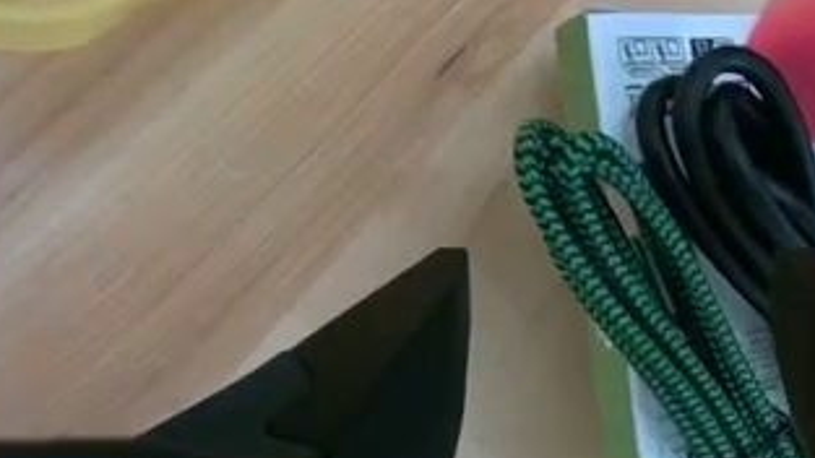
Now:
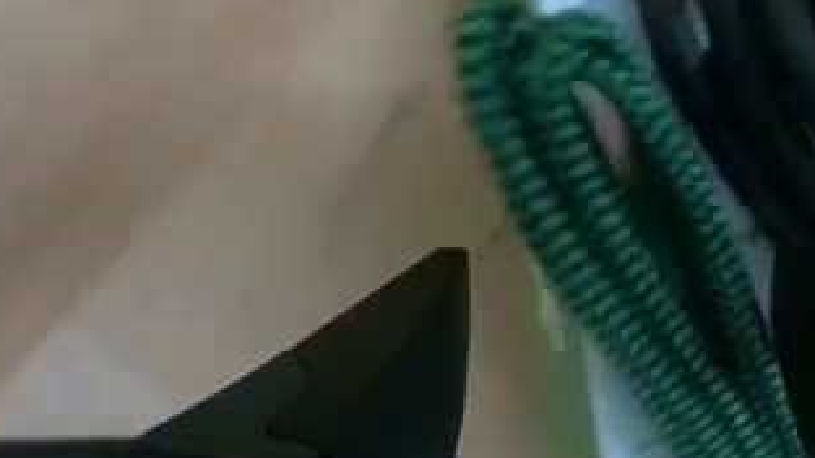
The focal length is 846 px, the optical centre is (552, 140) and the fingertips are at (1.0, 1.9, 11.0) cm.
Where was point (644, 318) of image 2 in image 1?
[648, 332]
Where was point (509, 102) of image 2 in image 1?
[547, 191]
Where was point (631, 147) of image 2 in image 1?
[636, 221]
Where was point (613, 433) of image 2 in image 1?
[640, 410]
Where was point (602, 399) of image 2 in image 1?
[637, 378]
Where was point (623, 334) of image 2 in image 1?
[634, 342]
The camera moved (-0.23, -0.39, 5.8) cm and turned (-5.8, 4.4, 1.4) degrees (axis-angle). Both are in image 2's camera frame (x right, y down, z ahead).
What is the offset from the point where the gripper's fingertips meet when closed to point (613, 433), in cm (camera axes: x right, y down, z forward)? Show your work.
Same point in image 1: (640, 410)
Lens distortion: small
Without the rotation = (640, 410) rotated by (5.8, -4.4, -1.4) degrees = (579, 316)
Parallax in y = 316 − 433 = -117 px
Pixels from centre = 316 − 140 = 176 px
Depth = (focal length × move down − pixels from centre × move ahead) ÷ parallax = (846 × (-0.39) − 176 × 5.8) ÷ (-117) = (-329.94 − 1020.8) ÷ (-117) = -1350.74 ÷ (-117) = 11.5 cm
Right of the camera = (x − centre x) × depth ÷ focal length = (613 − 552) × 11.5 ÷ 846 = 0.8 cm
Down from the camera = (y − centre y) × depth ÷ focal length = (433 − 140) × 11.5 ÷ 846 = 4.0 cm
From the fingertips = (right, down, depth) − fingertips = (0.8, 4.0, 11.5) − (1.0, 1.9, 11.0) = (-0.2, 2.1, 0.5) cm
Is that point where the fingertips would close? no
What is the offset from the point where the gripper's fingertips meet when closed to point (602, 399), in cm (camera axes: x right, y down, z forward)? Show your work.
Same point in image 1: (637, 378)
Lens distortion: small
Without the rotation = (637, 378) rotated by (5.8, -4.4, -1.4) degrees = (575, 286)
Parallax in y = 286 − 399 = -113 px
Pixels from centre = 286 − 140 = 146 px
Depth = (focal length × move down − pixels from centre × move ahead) ÷ parallax = (846 × (-0.39) − 146 × 5.8) ÷ (-113) = (-329.94 − 846.8) ÷ (-113) = -1176.74 ÷ (-113) = 10.4 cm
Right of the camera = (x − centre x) × depth ÷ focal length = (602 − 552) × 10.4 ÷ 846 = 0.6 cm
Down from the camera = (y − centre y) × depth ÷ focal length = (399 − 140) × 10.4 ÷ 846 = 3.2 cm
From the fingertips = (right, down, depth) − fingertips = (0.6, 3.2, 10.4) − (1.0, 1.9, 11.0) = (-0.4, 1.3, -0.6) cm
Is that point where the fingertips would close? maybe
